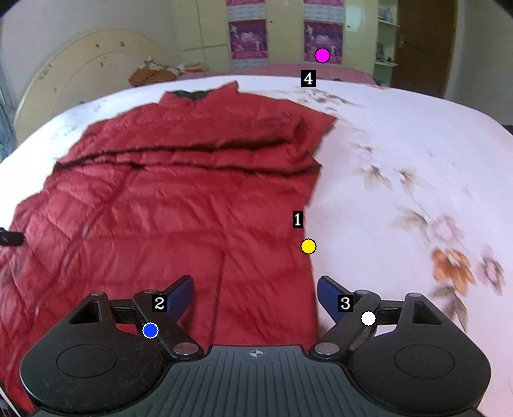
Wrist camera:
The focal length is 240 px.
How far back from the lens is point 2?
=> Maybe 6.8 centimeters.
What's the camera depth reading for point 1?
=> 20.5 centimeters from the camera.
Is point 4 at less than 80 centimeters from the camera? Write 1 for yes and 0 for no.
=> 0
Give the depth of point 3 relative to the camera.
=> Roughly 7.1 centimeters from the viewpoint.
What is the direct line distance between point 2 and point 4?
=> About 254.1 centimeters, straight-line.
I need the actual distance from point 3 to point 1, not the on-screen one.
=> Approximately 13.5 centimeters.
